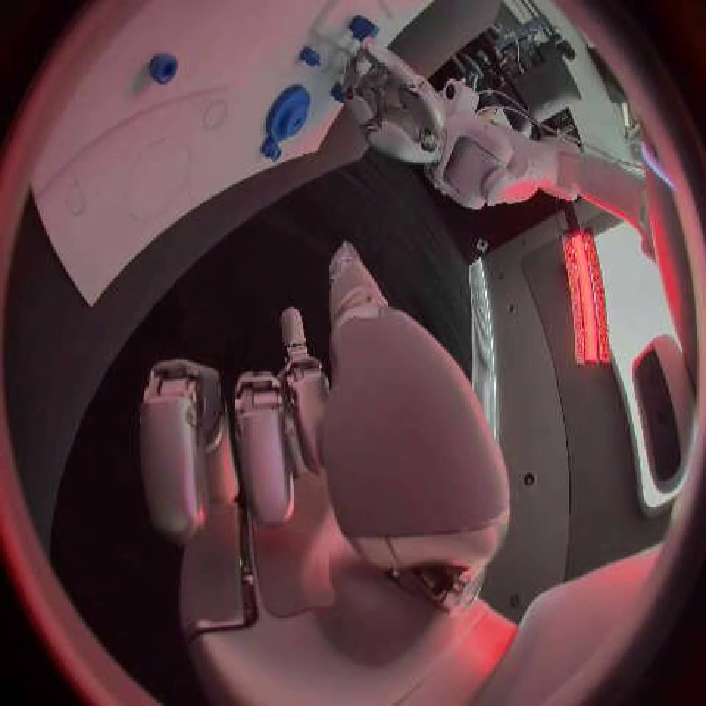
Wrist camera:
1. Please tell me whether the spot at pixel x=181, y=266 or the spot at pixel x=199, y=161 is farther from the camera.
the spot at pixel x=181, y=266
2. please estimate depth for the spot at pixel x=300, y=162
303 mm
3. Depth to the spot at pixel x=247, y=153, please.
166 mm
